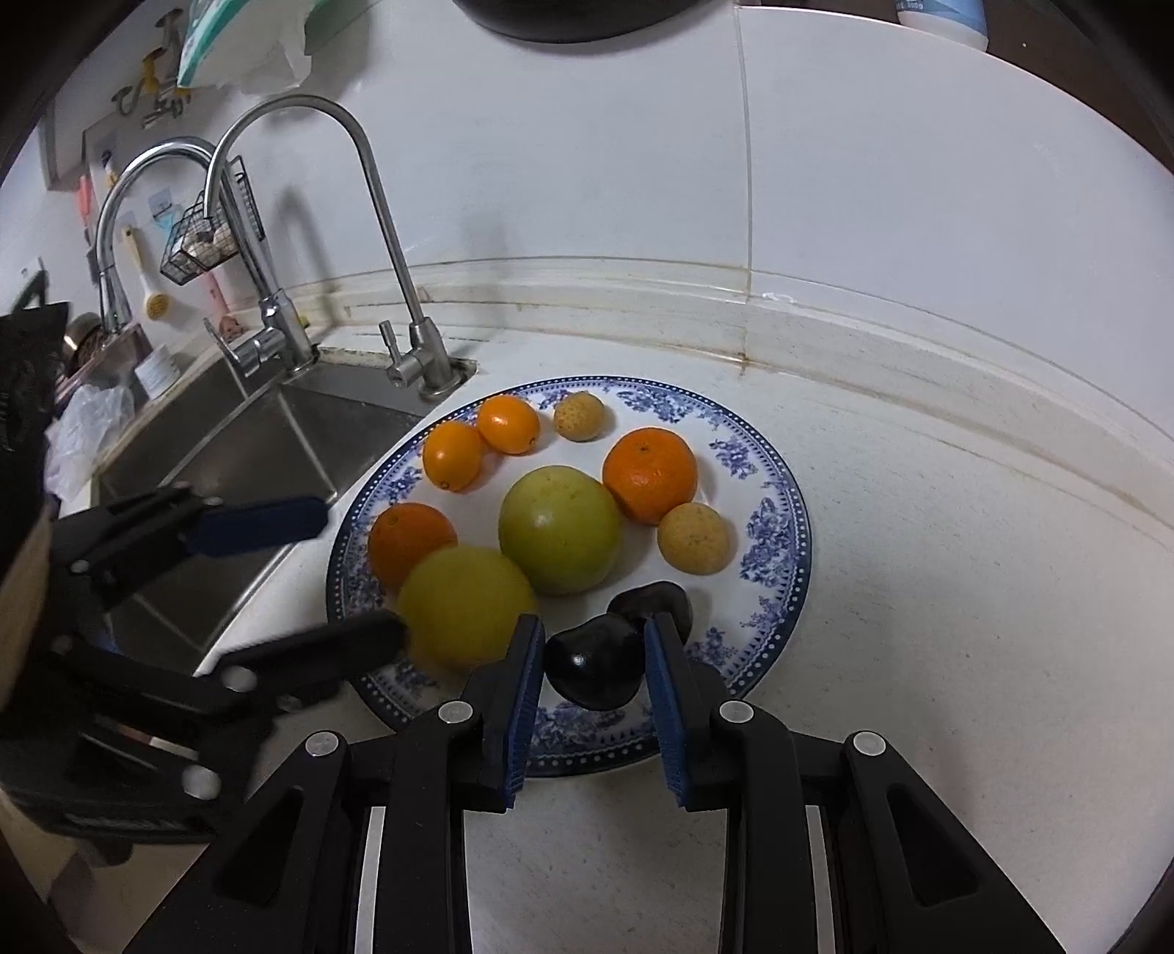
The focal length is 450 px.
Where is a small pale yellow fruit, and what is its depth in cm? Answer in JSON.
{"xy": [695, 541], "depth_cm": 16.6}
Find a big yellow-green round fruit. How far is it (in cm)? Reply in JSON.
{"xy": [560, 521], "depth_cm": 15.7}
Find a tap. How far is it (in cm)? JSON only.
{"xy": [430, 362], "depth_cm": 31.7}
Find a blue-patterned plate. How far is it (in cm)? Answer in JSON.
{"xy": [748, 607], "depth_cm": 15.6}
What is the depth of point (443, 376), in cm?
33.3
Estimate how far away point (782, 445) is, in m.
0.228
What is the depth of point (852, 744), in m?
0.063
